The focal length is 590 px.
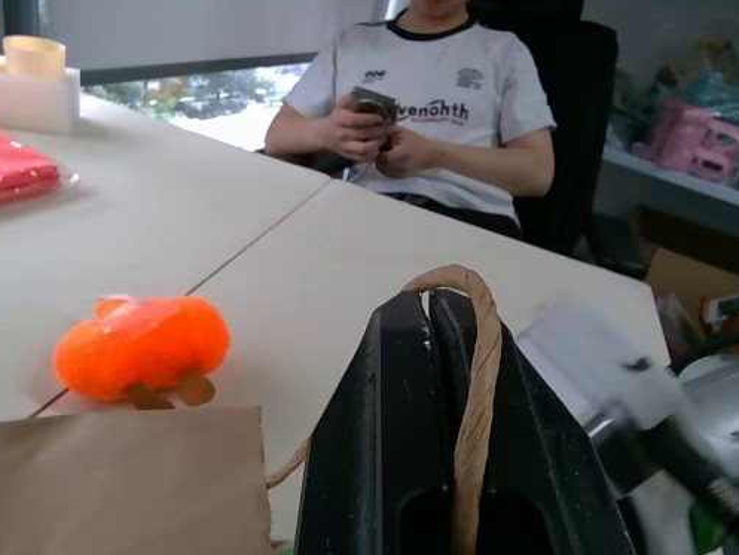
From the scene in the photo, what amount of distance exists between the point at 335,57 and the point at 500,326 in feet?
3.88

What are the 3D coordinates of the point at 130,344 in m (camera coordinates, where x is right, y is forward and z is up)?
(-0.127, 0.313, -0.036)

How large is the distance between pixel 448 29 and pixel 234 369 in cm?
95.4

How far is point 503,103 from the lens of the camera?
43.54 inches

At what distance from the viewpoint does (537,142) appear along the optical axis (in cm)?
109.0

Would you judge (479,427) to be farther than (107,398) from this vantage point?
No

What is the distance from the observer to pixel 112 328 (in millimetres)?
318

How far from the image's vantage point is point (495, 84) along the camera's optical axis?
43.29 inches

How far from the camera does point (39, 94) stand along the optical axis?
612 mm

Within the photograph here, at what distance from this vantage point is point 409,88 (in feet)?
3.63

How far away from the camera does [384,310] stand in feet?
0.28

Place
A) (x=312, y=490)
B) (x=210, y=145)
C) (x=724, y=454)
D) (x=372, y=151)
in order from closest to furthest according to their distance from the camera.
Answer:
1. (x=312, y=490)
2. (x=724, y=454)
3. (x=210, y=145)
4. (x=372, y=151)

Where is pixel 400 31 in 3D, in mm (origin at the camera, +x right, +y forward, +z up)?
(60, 1140, 477)

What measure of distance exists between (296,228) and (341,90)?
2.127 ft

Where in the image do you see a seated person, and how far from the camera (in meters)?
(431, 95), 1.097 meters

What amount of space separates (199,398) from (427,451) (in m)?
0.28

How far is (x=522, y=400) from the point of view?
2.61 inches

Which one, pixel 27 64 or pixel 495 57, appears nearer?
pixel 27 64
